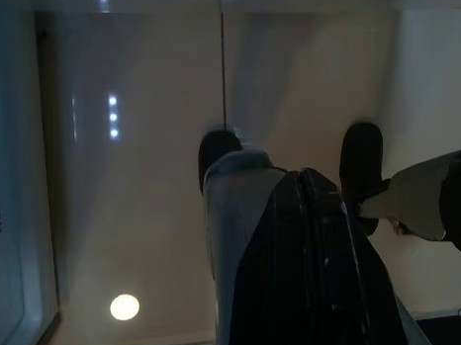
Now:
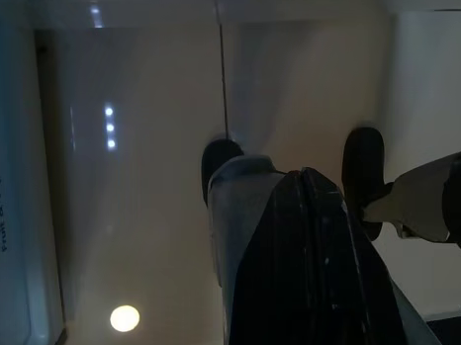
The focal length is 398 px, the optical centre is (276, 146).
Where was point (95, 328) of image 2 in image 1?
[91, 314]
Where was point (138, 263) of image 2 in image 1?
[134, 251]
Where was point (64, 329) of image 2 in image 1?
[58, 313]
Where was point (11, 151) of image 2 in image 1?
[9, 135]
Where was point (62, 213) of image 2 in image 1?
[60, 198]
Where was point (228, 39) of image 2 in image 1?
[229, 29]
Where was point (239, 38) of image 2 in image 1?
[241, 29]
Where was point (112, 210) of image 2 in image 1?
[109, 197]
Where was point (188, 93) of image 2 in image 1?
[188, 83]
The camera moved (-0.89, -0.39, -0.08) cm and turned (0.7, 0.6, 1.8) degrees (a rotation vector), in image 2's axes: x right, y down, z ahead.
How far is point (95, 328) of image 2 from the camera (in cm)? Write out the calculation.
Match in image 1: (91, 314)
Lens distortion: small
With the camera's turn undone = (91, 314) rotated by (-0.7, -0.6, -1.8) degrees = (90, 326)
Parallax in x = 90 - 95 = -5 px, too small to triangulate
Estimated depth ≈ 62.2 cm
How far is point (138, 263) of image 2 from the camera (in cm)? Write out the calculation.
Match in image 1: (134, 251)
Lens distortion: small
With the camera's turn undone = (134, 251) rotated by (-0.7, -0.6, -1.8) degrees = (132, 261)
Parallax in x = 132 - 138 = -6 px, too small to triangulate
Estimated depth ≈ 63.1 cm
